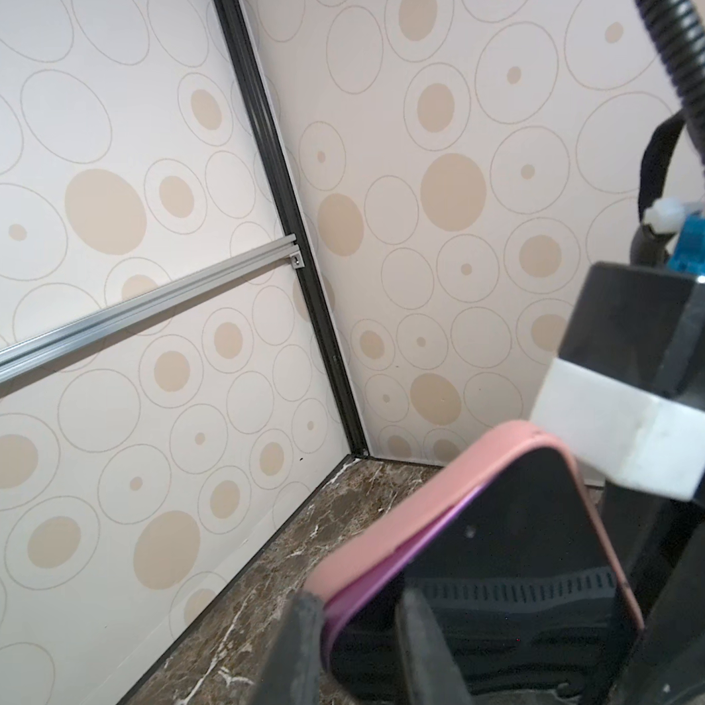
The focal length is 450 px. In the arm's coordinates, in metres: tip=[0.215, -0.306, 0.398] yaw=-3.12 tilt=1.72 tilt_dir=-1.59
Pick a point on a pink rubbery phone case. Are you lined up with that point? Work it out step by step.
Pink rubbery phone case: pixel (372, 556)
Where the gripper would land if it went straight down: (352, 618)
Error right in the picture: about 0.007 m
Error up in the picture: about 0.006 m
Picture right, in the arm's axes = (cos(yaw), sin(yaw)) = (cos(-3.12), sin(-3.12)) = (-1.000, -0.022)
Picture up, in the arm's axes = (-sin(yaw), cos(yaw)) = (0.022, -1.000)
Move = error right * picture right + error up * picture up = 0.007 * (-1.000, -0.022) + 0.006 * (0.022, -1.000) = (-0.007, -0.006) m
Goal = tip + move = (0.215, -0.306) + (-0.007, -0.006) = (0.208, -0.312) m
Distance to move = sqrt((-0.007)^2 + (-0.006)^2) = 0.009 m
Lined up (within 0.02 m)? 0.009 < 0.02, so yes
